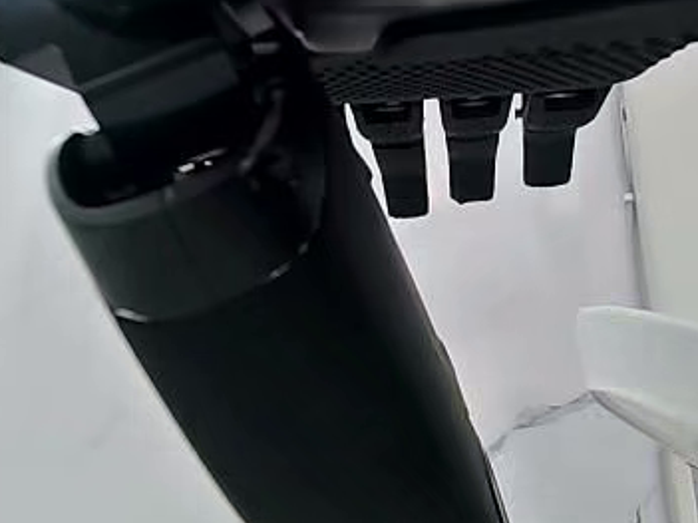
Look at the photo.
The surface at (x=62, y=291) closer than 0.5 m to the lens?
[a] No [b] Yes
[a] No
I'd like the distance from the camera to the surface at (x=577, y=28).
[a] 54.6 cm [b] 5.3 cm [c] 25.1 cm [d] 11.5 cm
[b] 5.3 cm
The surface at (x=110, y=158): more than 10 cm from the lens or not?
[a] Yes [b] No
[b] No
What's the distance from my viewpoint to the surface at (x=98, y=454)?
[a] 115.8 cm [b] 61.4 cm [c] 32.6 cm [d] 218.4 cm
[b] 61.4 cm
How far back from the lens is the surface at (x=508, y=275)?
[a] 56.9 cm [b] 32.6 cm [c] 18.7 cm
[a] 56.9 cm
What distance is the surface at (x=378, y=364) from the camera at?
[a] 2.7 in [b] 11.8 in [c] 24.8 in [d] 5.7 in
[a] 2.7 in
